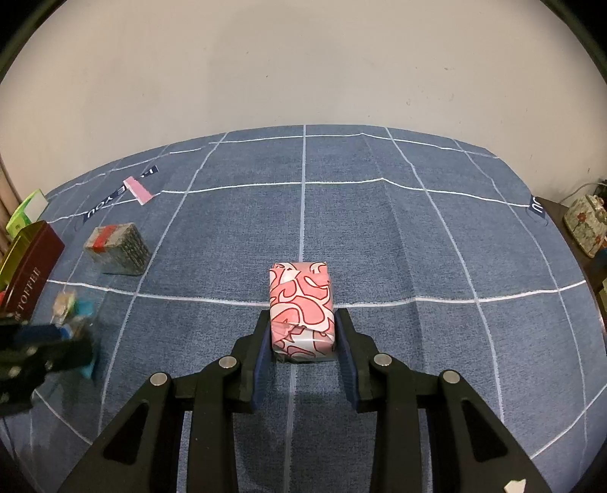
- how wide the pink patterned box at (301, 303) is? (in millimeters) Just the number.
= 30
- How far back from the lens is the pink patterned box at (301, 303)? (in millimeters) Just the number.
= 110
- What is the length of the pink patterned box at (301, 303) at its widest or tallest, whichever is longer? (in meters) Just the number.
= 0.05
